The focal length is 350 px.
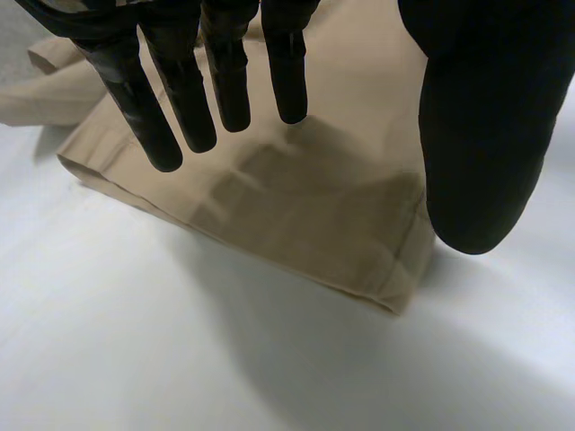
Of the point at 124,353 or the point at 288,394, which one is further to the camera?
the point at 124,353

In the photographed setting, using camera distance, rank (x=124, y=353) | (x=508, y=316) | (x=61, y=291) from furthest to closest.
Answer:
1. (x=61, y=291)
2. (x=124, y=353)
3. (x=508, y=316)

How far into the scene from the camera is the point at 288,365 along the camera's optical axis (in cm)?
12.9

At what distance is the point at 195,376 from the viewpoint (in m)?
0.139

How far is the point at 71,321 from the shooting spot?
17.7cm

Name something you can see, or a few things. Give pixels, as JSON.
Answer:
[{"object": "hem", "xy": [307, 266]}]

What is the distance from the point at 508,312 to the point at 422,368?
34mm

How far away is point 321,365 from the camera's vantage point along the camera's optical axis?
126mm

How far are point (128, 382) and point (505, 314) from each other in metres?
0.147

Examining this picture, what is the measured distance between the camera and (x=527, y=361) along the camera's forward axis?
10.6 centimetres

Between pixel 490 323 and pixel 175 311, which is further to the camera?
pixel 175 311

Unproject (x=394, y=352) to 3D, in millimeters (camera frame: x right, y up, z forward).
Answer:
(37, -46, 120)

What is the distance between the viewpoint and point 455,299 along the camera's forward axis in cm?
12.3

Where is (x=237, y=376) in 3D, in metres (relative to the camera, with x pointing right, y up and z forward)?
(-0.019, -0.060, 0.133)

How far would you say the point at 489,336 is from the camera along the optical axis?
0.113 metres

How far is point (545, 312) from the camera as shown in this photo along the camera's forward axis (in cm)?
11.1

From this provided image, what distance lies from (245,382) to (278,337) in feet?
0.067

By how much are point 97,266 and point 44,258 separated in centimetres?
4.6
